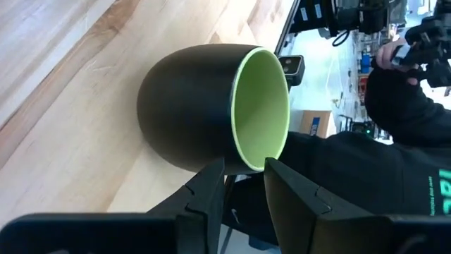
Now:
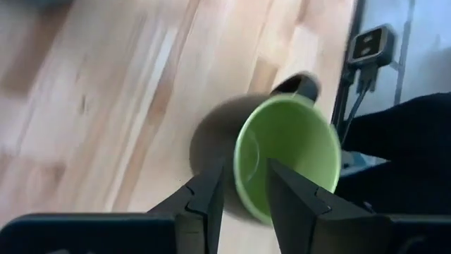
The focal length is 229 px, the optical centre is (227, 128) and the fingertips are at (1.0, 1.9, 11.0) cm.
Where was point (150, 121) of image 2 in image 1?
[97, 33]
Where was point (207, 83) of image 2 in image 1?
[167, 30]
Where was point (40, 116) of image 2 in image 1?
out of view
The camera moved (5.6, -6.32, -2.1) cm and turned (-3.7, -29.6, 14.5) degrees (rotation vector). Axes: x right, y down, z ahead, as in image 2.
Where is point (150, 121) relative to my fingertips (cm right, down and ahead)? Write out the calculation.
Same point in image 1: (97, 33)
Lens distortion: small
Without the rotation = (97, 33) rotated by (3.7, 29.6, -14.5) degrees = (207, 49)
Parallax in y = 49 - 121 = -72 px
Pixels from centre = 49 - 128 = -79 px
Depth = (focal length × move down - pixels from centre × move ahead) / parallax = (229 × (-6.32) - (-79) × (-2.1)) / (-72) = (-1447.28 - 165.9) / (-72) = -1613.18 / (-72) = 22.4 cm
Right of the camera = (x - centre x) × depth / focal length = (150 - 227) × 22.4 / 229 = -7.5 cm
Down from the camera = (y - centre y) × depth / focal length = (121 - 128) × 22.4 / 229 = -0.7 cm
Offset = (right, down, depth) - fingertips = (-7.5, -0.7, 22.4) - (1.0, 1.9, 11.0) = (-8.5, -2.6, 11.4) cm
Is that point where the fingertips would close? no
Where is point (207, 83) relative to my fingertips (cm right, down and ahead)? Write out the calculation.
Same point in image 1: (167, 30)
Lens distortion: small
Without the rotation = (167, 30) rotated by (3.7, 29.6, -14.5) degrees = (262, 18)
Parallax in y = 18 - 83 = -65 px
Pixels from centre = 18 - 128 = -110 px
Depth = (focal length × move down - pixels from centre × move ahead) / parallax = (229 × (-6.32) - (-110) × (-2.1)) / (-65) = (-1447.28 - 231) / (-65) = -1678.28 / (-65) = 25.8 cm
Right of the camera = (x - centre x) × depth / focal length = (207 - 227) × 25.8 / 229 = -2.3 cm
Down from the camera = (y - centre y) × depth / focal length = (83 - 128) × 25.8 / 229 = -5.1 cm
Offset = (right, down, depth) - fingertips = (-2.3, -5.1, 25.8) - (1.0, 1.9, 11.0) = (-3.3, -7.0, 14.8) cm
Is that point where the fingertips would close? no
